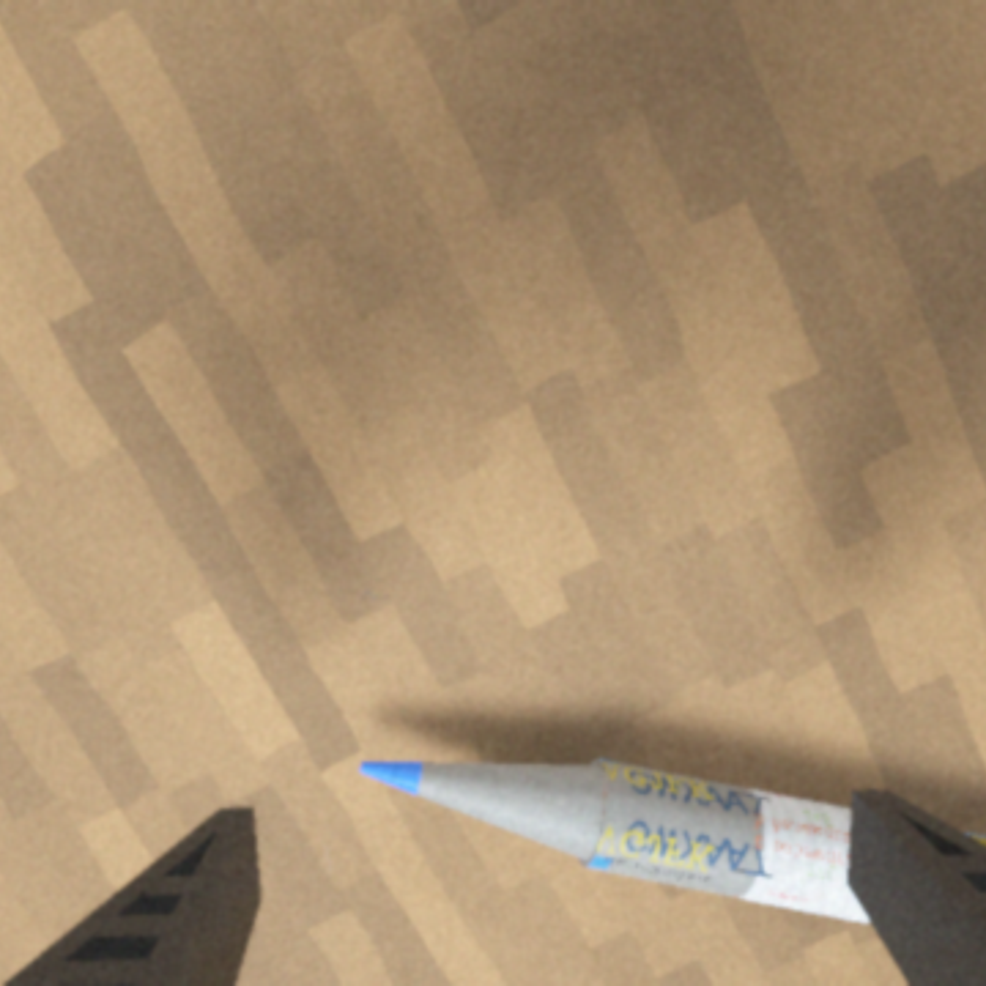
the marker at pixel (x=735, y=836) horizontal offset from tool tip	0.03 m right
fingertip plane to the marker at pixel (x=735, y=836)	0.02 m
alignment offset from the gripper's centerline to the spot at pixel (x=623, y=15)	0.01 m right / 0.11 m up
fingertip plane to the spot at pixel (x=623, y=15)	0.03 m
